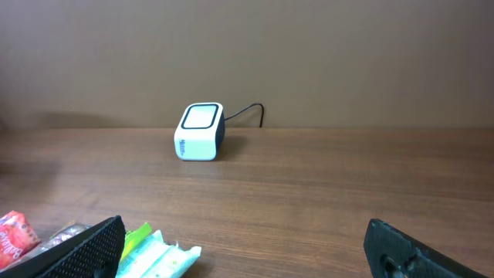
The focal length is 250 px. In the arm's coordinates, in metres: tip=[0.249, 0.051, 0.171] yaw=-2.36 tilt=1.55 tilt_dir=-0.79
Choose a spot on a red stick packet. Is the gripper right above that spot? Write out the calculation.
Red stick packet: pixel (19, 239)
Going straight down, the gripper lands: below the picture
Error right in the picture ≈ -0.312 m
Error up in the picture ≈ 0.162 m
Picture right, in the arm's axes = (cos(yaw), sin(yaw)) = (cos(-2.36), sin(-2.36)) = (-0.710, -0.704)
Picture up, in the arm's axes = (-sin(yaw), cos(yaw)) = (0.704, -0.710)
Move = error right · picture right + error up · picture up = -0.312 · (-0.710, -0.704) + 0.162 · (0.704, -0.710) = (0.336, 0.105) m
Goal = tip + move = (0.249, 0.051) + (0.336, 0.105) = (0.585, 0.156) m
Length of the move = √(0.336² + 0.105²) = 0.352 m
Lined up (within 0.02 m)? 0.352 ≥ 0.02, so no
